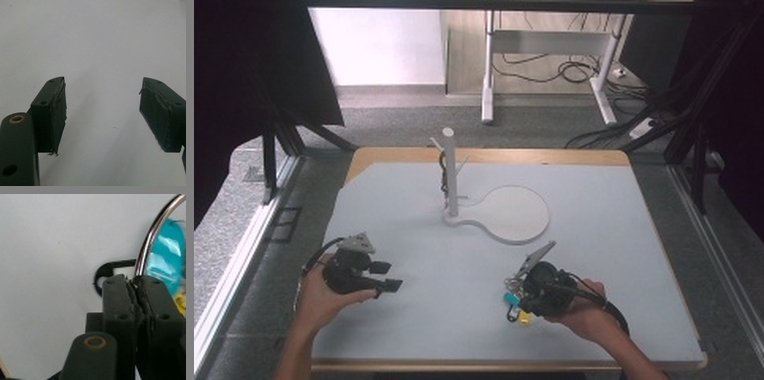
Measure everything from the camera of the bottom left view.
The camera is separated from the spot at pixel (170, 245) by 147 millimetres.
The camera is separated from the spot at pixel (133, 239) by 160 millimetres.
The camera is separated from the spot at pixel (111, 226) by 162 millimetres.
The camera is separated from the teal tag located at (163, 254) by 147 millimetres.
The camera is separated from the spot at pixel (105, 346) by 72 millimetres.
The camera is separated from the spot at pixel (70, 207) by 167 millimetres.
